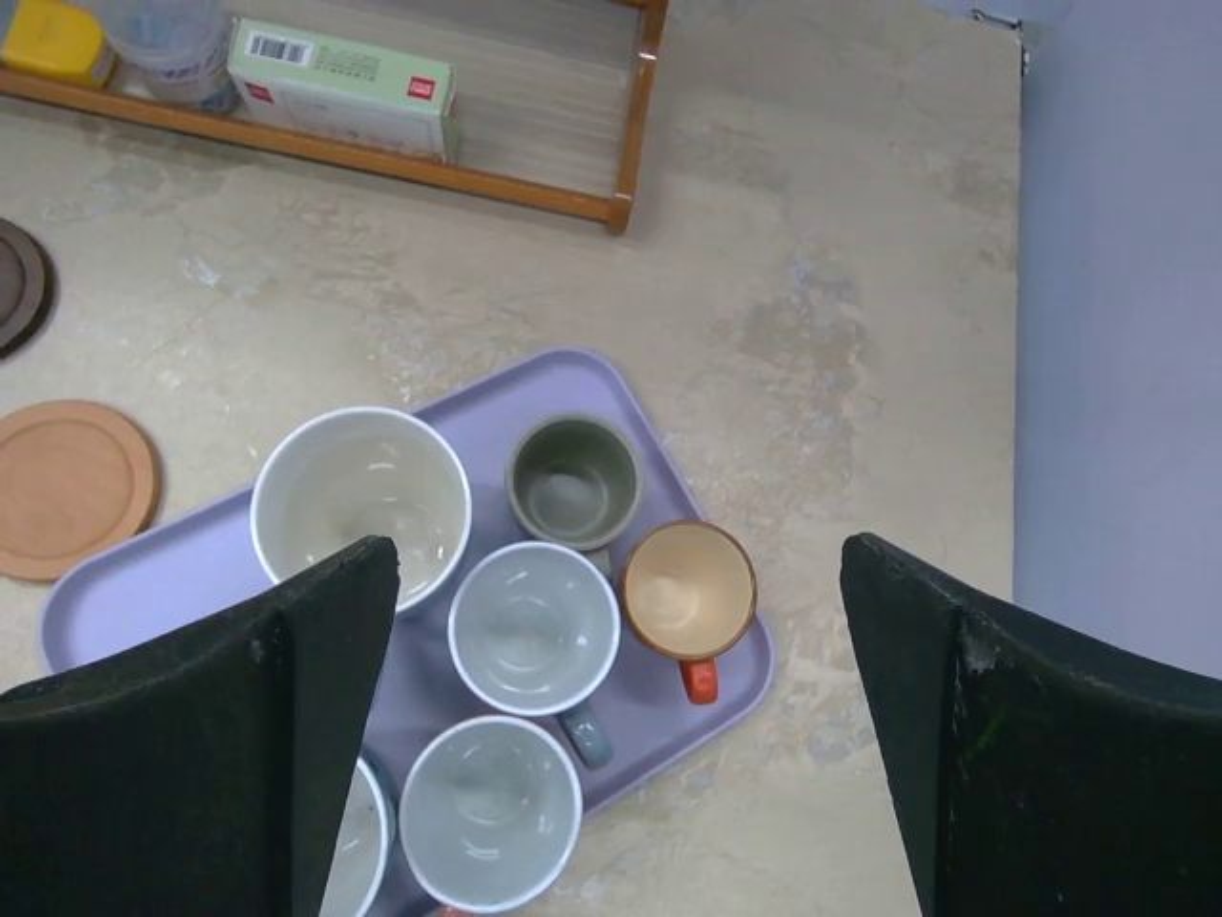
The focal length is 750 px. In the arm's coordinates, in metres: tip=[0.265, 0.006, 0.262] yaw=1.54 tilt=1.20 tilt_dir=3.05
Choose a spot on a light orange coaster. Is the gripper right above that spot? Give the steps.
Light orange coaster: pixel (79, 467)
Spot straight below the gripper: (551, 638)
Gap right in the picture ≈ -0.234 m
Gap up in the picture ≈ 0.082 m
Picture right, in the arm's axes = (cos(yaw), sin(yaw)) = (cos(1.54), sin(1.54)) = (0.031, 1.000)
Picture up, in the arm's axes = (-sin(yaw), cos(yaw)) = (-1.000, 0.031)
Move = gap right · picture right + gap up · picture up = -0.234 · (0.031, 1.000) + 0.082 · (-1.000, 0.031) = (-0.089, -0.231) m
Target = tip + move = (0.265, 0.006) + (-0.089, -0.231) = (0.176, -0.225) m
Distance to move = √((-0.089)² + (-0.231)²) = 0.248 m
Lined up (within 0.02 m)? 0.248 ≥ 0.02, so no
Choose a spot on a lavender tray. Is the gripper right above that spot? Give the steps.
Lavender tray: pixel (111, 602)
Spot straight below the gripper: (551, 638)
Gap right in the picture ≈ -0.210 m
Gap up in the picture ≈ 0.016 m
Picture right, in the arm's axes = (cos(yaw), sin(yaw)) = (cos(1.54), sin(1.54)) = (0.031, 1.000)
Picture up, in the arm's axes = (-sin(yaw), cos(yaw)) = (-1.000, 0.031)
Move = gap right · picture right + gap up · picture up = -0.210 · (0.031, 1.000) + 0.016 · (-1.000, 0.031) = (-0.023, -0.210) m
Target = tip + move = (0.265, 0.006) + (-0.023, -0.210) = (0.242, -0.204) m
Distance to move = √((-0.023)² + (-0.210)²) = 0.211 m
Lined up (within 0.02 m)? 0.211 ≥ 0.02, so no
